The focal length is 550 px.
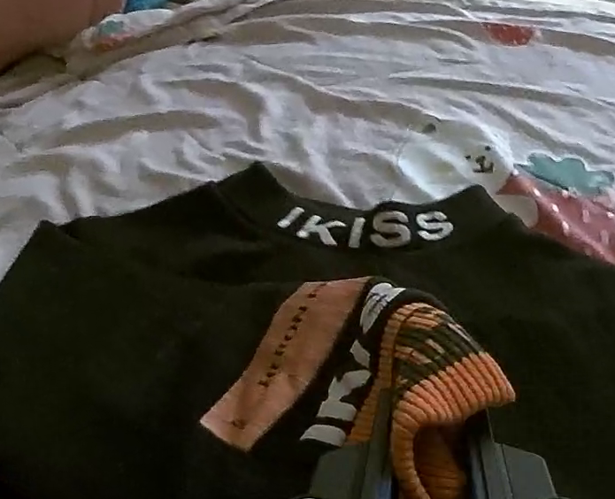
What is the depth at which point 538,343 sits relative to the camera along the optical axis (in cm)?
21.1

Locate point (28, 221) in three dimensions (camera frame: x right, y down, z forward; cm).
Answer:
(-21.8, -2.3, 38.1)

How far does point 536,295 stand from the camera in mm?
233

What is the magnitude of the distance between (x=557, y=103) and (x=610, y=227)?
14.5 cm

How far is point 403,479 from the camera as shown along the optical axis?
8.9 cm

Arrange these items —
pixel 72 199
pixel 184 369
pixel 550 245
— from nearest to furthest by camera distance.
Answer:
pixel 184 369, pixel 550 245, pixel 72 199

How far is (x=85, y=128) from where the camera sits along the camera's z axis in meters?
0.460

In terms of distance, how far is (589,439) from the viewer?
0.560 ft

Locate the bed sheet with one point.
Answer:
[613, 118]

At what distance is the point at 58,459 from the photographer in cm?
19.7

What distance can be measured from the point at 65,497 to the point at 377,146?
28.1 cm

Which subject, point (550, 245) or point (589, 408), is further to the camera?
point (550, 245)

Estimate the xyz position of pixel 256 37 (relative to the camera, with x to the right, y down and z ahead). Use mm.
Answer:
(-61, -219, 538)

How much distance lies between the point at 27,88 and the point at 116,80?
0.152 meters

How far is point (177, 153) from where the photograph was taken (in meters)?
0.404

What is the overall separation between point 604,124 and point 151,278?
31.5cm

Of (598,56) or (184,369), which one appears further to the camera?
(598,56)

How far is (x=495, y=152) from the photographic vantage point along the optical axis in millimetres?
319
